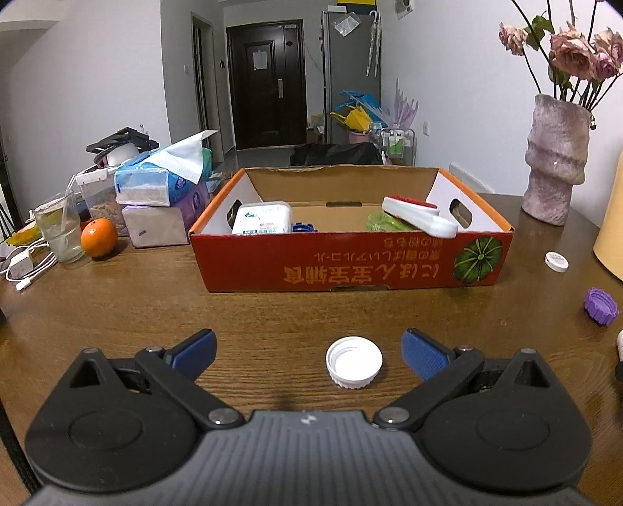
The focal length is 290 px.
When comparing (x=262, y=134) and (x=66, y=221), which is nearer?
(x=66, y=221)

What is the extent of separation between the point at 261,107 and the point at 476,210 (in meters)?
4.50

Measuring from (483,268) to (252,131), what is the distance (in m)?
4.62

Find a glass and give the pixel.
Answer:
(62, 229)

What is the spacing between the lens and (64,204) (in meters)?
0.34

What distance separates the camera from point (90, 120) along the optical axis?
6.534ft

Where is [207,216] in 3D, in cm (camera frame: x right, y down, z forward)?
(-11.0, -4.6, 29.4)

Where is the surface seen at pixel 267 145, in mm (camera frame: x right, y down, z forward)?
(-697, -1825, 4405)

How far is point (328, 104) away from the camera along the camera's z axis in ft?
8.49

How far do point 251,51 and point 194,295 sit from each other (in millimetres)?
4636

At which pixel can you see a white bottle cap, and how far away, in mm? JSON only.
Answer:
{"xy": [354, 367], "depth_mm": 198}

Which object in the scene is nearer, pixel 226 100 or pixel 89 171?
pixel 89 171

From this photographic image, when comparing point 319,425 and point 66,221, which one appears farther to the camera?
point 66,221

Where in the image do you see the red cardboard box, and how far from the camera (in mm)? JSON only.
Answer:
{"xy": [351, 264], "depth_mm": 269}

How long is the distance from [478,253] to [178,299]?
316mm

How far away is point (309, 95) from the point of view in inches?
156.99

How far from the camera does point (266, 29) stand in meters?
3.35

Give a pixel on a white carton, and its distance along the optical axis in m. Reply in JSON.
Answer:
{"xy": [263, 218], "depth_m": 0.303}

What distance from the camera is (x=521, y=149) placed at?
76.4 cm

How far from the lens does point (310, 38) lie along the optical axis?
3470 mm

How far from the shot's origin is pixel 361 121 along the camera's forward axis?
2.29 m
